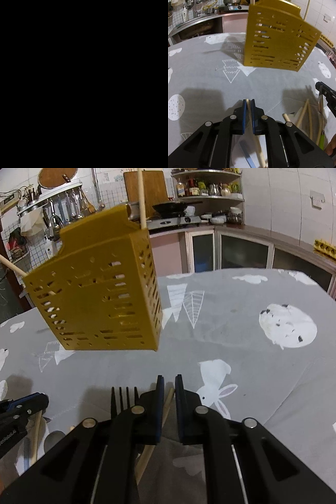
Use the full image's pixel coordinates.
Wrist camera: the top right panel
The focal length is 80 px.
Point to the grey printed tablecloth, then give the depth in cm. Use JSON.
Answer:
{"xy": [196, 77], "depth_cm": 13.7}

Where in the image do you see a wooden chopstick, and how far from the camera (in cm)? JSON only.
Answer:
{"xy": [257, 142], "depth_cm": 9.7}

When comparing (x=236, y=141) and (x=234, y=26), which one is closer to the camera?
(x=236, y=141)

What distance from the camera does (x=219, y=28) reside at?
28.32 inches

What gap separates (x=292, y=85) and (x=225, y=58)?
0.16 meters

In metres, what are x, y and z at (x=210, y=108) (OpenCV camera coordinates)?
(-0.068, 0.040, 0.114)

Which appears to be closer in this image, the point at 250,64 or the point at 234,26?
the point at 250,64

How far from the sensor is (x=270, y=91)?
0.15 m

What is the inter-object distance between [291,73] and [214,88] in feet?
0.59

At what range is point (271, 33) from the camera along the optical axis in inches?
4.28

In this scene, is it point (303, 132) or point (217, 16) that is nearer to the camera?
point (303, 132)

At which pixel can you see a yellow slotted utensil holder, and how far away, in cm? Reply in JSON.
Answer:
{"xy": [279, 42], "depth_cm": 12.4}

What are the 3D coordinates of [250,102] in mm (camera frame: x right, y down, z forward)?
(-2, 31, 129)

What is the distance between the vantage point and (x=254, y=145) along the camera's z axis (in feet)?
0.31

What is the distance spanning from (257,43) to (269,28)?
3.5cm

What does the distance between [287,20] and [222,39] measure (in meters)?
0.20

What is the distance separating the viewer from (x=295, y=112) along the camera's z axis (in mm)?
130

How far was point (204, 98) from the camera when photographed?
0.391 feet

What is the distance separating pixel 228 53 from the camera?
0.18 meters

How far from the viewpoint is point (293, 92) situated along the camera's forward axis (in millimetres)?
153
